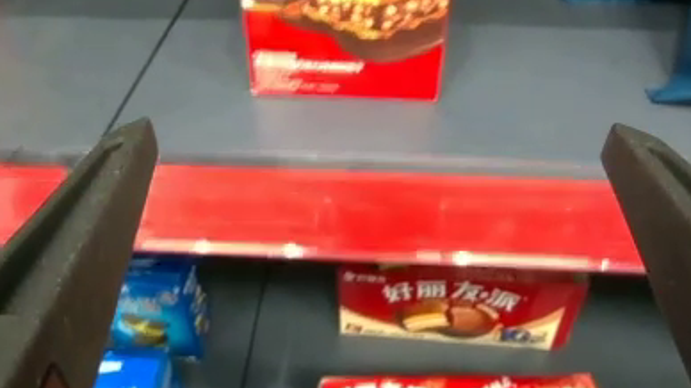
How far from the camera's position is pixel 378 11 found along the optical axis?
0.29 meters

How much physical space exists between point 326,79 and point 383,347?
1.445 ft

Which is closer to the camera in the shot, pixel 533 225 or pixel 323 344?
pixel 533 225

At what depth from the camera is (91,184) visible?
101mm

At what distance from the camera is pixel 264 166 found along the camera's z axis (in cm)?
28.2

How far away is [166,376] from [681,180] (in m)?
0.51

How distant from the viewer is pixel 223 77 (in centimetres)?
33.4

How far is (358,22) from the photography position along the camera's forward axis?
0.30 m

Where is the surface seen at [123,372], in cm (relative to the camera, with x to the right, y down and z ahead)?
(-19.4, 15.6, 51.6)

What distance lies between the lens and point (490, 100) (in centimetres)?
31.4

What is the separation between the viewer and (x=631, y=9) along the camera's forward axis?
390 mm

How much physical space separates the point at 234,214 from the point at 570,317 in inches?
19.36

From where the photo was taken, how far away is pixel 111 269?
10.0cm

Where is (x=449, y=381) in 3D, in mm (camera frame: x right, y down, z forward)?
(93, 167, 533)

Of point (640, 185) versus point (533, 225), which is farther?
point (533, 225)

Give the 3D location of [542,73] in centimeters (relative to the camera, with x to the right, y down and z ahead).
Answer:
(11.4, -7.1, 33.5)

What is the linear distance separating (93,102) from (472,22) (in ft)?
0.80

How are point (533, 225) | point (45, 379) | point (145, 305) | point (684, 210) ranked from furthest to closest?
point (145, 305), point (533, 225), point (684, 210), point (45, 379)

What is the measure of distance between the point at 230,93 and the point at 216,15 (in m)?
0.10

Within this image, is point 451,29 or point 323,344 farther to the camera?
point 323,344

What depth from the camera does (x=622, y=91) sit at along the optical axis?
0.32 m

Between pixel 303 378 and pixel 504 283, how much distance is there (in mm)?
244

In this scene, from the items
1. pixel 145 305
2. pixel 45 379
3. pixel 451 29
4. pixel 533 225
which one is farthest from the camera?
pixel 145 305
